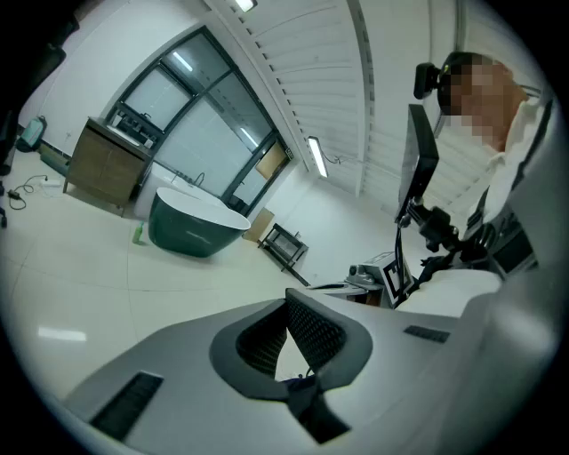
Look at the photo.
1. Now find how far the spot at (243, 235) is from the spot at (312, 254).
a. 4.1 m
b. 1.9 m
b.
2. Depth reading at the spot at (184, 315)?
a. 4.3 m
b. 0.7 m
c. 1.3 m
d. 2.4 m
b.
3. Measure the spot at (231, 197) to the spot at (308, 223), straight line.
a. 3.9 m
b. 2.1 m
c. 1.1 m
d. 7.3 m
b.
